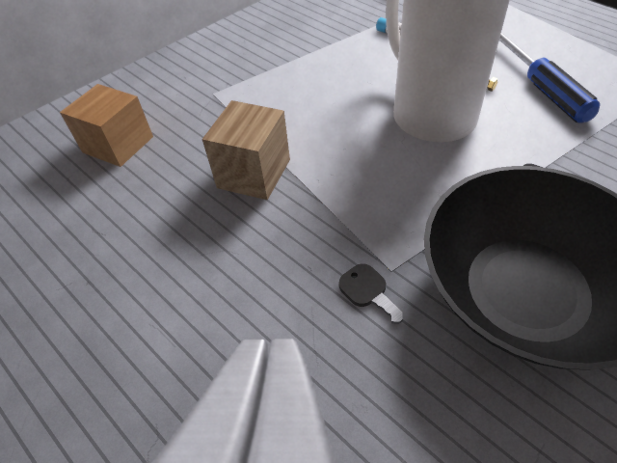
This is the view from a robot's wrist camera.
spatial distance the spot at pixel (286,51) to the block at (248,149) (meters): 0.190
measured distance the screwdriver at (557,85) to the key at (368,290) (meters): 0.235
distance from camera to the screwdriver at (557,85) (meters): 0.365
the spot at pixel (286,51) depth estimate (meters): 0.449
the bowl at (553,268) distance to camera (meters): 0.277
